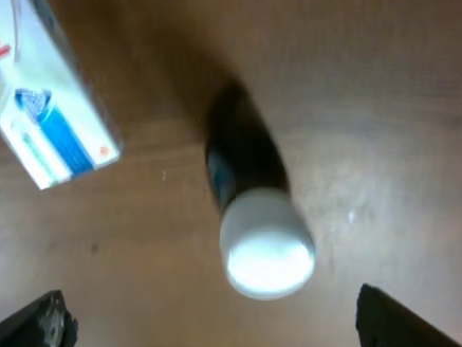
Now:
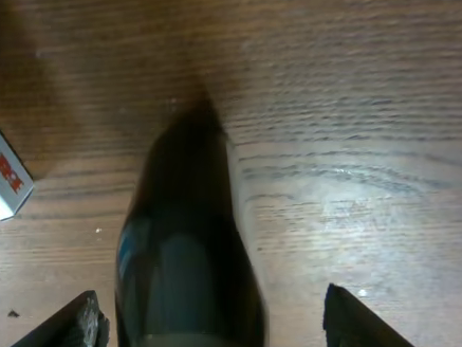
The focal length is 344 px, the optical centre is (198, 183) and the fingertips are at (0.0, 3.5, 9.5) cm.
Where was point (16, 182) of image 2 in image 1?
[117, 138]
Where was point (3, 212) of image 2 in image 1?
[113, 154]
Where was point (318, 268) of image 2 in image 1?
[320, 197]
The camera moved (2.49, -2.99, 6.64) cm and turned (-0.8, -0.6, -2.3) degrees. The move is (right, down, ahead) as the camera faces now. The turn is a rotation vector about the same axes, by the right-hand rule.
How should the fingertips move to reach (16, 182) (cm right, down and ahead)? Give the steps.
Same point in image 1: (117, 138)
Lens distortion: small
With the camera's turn undone = (117, 138) rotated by (0.8, 0.6, 2.3) degrees = (123, 130)
Disparity in x = 123 − 16 = 107 px
Pixels from centre = 123 − 198 = -75 px
Depth = (focal length × move right − pixels from centre × move ahead) ÷ disparity = (344 × 2.49 − (-75) × 6.64) ÷ 107 = (856.56 − (-498)) ÷ 107 = 1354.56 ÷ 107 = 12.7 cm
Right of the camera = (x − centre x) × depth ÷ focal length = (16 − 198) × 12.7 ÷ 344 = -6.7 cm
Down from the camera = (y − centre y) × depth ÷ focal length = (182 − 183) × 12.7 ÷ 344 = 0.0 cm
From the fingertips = (right, down, depth) − fingertips = (-6.7, 0.0, 12.7) − (0.0, 3.5, 9.5) = (-6.7, -3.5, 3.2) cm
Is that point where the fingertips would close? no
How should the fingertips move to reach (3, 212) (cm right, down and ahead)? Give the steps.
Same point in image 1: (113, 154)
Lens distortion: small
With the camera's turn undone = (113, 154) rotated by (0.8, 0.6, 2.3) degrees = (118, 146)
Disparity in x = 118 − 3 = 115 px
Pixels from centre = 118 − 198 = -80 px
Depth = (focal length × move right − pixels from centre × move ahead) ÷ disparity = (344 × 2.49 − (-80) × 6.64) ÷ 115 = (856.56 − (-531.2)) ÷ 115 = 1387.76 ÷ 115 = 12.1 cm
Right of the camera = (x − centre x) × depth ÷ focal length = (3 − 198) × 12.1 ÷ 344 = -6.9 cm
Down from the camera = (y − centre y) × depth ÷ focal length = (212 − 183) × 12.1 ÷ 344 = 1.0 cm
From the fingertips = (right, down, depth) − fingertips = (-6.9, 1.0, 12.1) − (0.0, 3.5, 9.5) = (-6.9, -2.5, 2.6) cm
Is that point where the fingertips would close? no
